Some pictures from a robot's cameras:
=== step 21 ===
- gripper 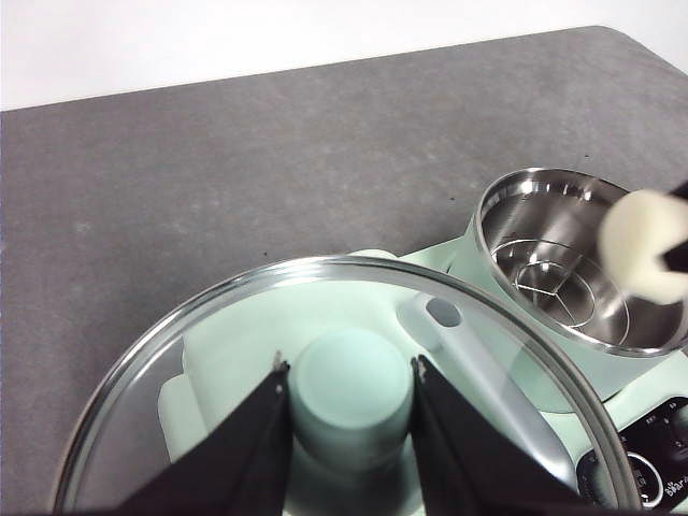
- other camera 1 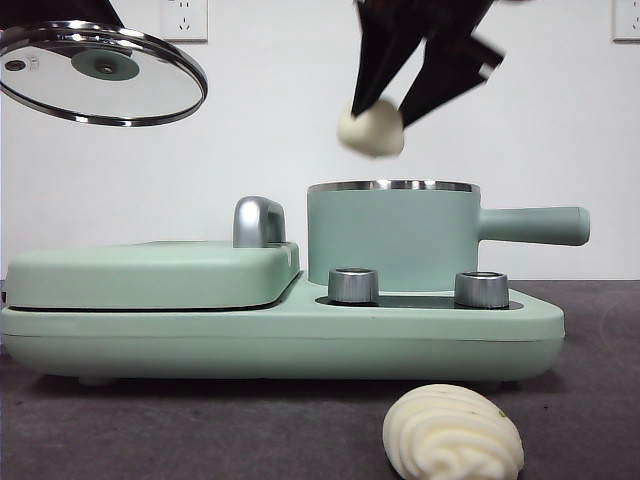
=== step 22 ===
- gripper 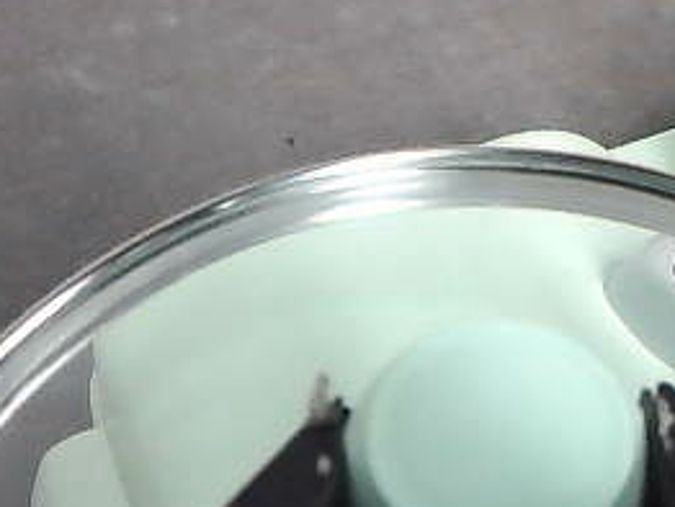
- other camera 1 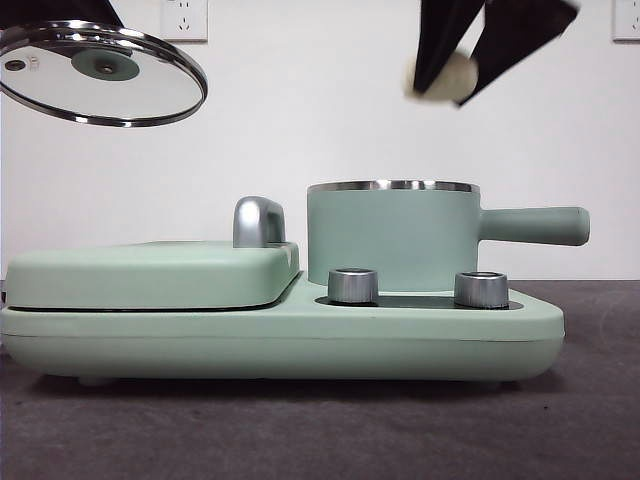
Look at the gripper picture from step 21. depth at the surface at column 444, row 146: 608 millimetres
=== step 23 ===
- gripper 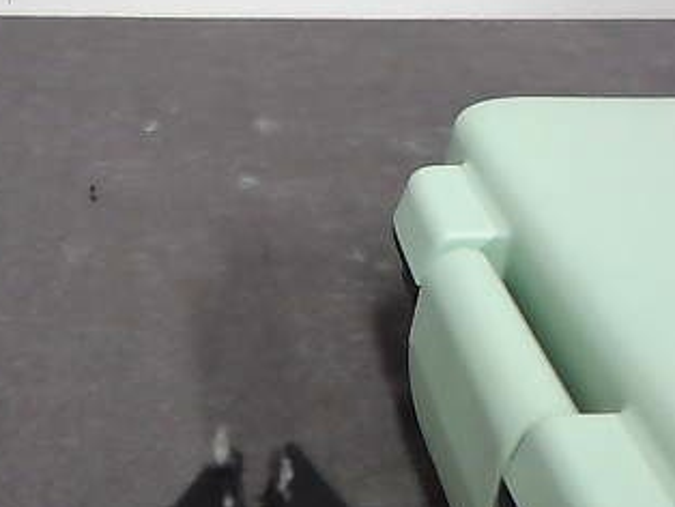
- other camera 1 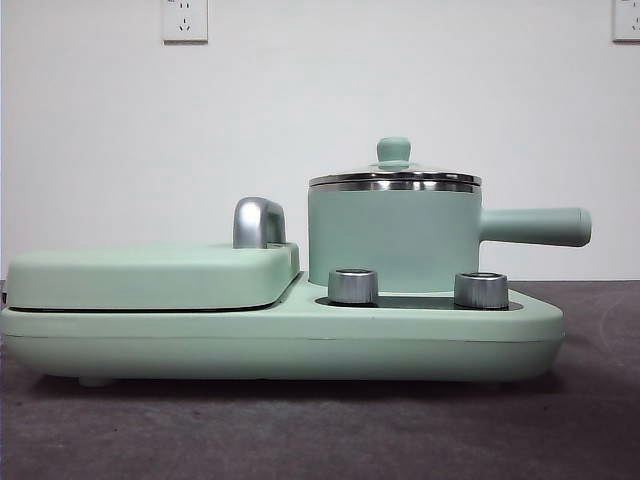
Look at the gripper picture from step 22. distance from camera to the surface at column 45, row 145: 455 millimetres
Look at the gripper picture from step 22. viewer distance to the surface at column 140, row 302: 180 millimetres
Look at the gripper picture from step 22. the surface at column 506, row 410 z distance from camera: 110 millimetres
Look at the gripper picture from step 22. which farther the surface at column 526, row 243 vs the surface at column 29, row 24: the surface at column 29, row 24
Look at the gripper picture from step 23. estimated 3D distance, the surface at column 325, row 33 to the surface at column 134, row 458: 443 millimetres
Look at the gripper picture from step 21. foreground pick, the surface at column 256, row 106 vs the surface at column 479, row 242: the surface at column 479, row 242
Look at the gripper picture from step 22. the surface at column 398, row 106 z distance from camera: 476 millimetres
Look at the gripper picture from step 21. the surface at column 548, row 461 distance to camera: 209 millimetres
